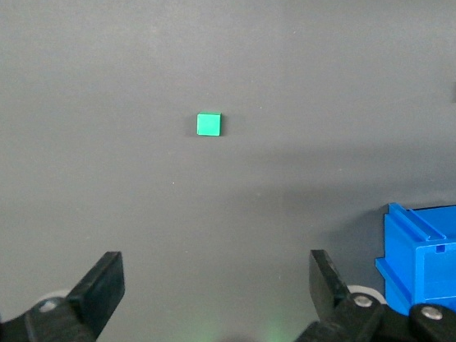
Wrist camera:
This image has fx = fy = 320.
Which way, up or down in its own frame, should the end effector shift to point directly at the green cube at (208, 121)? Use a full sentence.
In the tool frame, the vertical direction toward the green cube at (208, 121) is up.

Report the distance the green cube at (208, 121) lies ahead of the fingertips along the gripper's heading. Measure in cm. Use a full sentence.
To be level with the green cube at (208, 121), the gripper must still advance 38 cm.

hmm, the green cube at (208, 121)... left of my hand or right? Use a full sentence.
To grasp the green cube at (208, 121), the jaws have to slide left.

